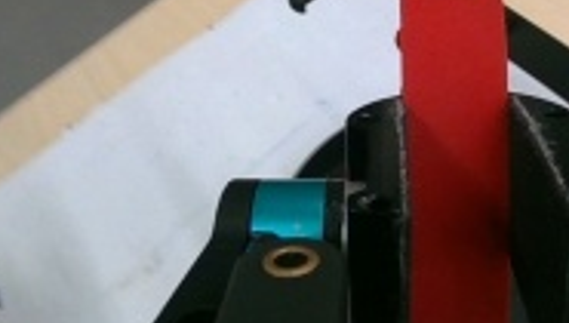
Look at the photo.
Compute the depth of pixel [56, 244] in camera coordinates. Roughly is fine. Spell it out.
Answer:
four hundred seventy-five millimetres
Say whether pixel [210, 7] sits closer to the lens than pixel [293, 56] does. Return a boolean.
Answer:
false
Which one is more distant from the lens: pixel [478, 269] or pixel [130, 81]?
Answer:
pixel [130, 81]
